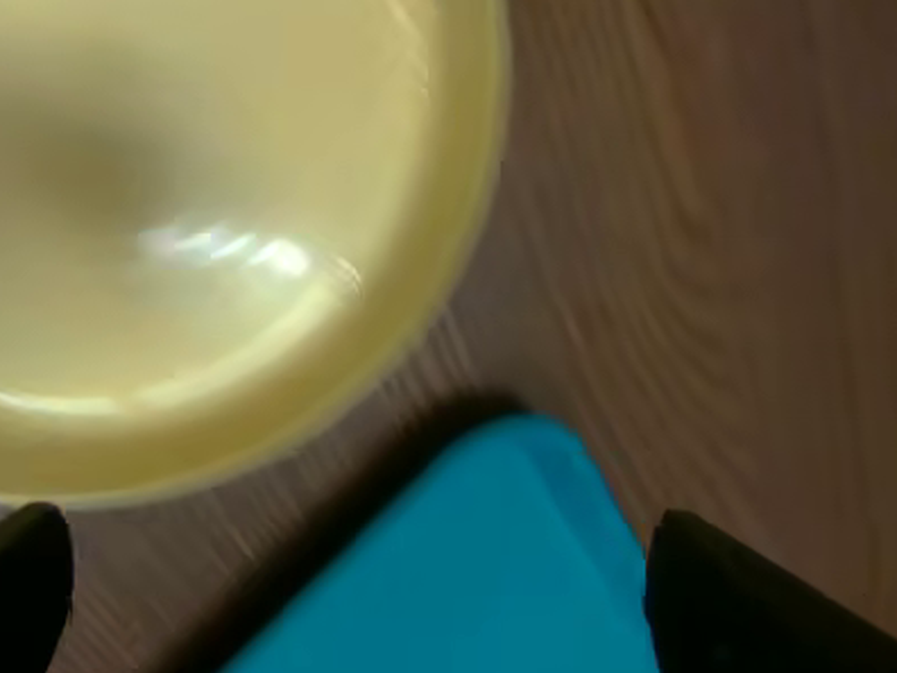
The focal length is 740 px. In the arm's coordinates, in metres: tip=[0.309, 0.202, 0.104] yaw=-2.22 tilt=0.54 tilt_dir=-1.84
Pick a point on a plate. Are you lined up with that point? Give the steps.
Plate: at (41, 166)
Where the gripper would land: (142, 308)
Error right in the image ≈ -0.021 m
Error up in the image ≈ 0.038 m
Image right, in the arm's axes = (cos(yaw), sin(yaw)) = (cos(-2.22), sin(-2.22)) = (-0.605, -0.797)
Image up, in the arm's axes = (-sin(yaw), cos(yaw)) = (0.797, -0.605)
Move = error right · image right + error up · image up = -0.021 · (-0.605, -0.797) + 0.038 · (0.797, -0.605) = (0.043, -0.006) m
Target = tip + move = (0.309, 0.202) + (0.043, -0.006) = (0.352, 0.196) m
Length of the move = √(0.043² + (-0.006)²) = 0.043 m
Lined up (within 0.02 m)? 0.043 ≥ 0.02, so no
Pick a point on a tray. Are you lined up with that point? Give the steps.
Tray: at (481, 574)
Where the gripper would land: (142, 308)
Error right in the image ≈ 0.119 m
Error up in the image ≈ -0.123 m
Image right, in the arm's axes = (cos(yaw), sin(yaw)) = (cos(-2.22), sin(-2.22)) = (-0.605, -0.797)
Image up, in the arm's axes = (-sin(yaw), cos(yaw)) = (0.797, -0.605)
Move = error right · image right + error up · image up = 0.119 · (-0.605, -0.797) + (-0.123) · (0.797, -0.605) = (-0.170, -0.020) m
Target = tip + move = (0.309, 0.202) + (-0.170, -0.020) = (0.139, 0.182) m
Length of the move = √((-0.170)² + (-0.020)²) = 0.171 m
Lined up (within 0.02 m)? 0.171 ≥ 0.02, so no
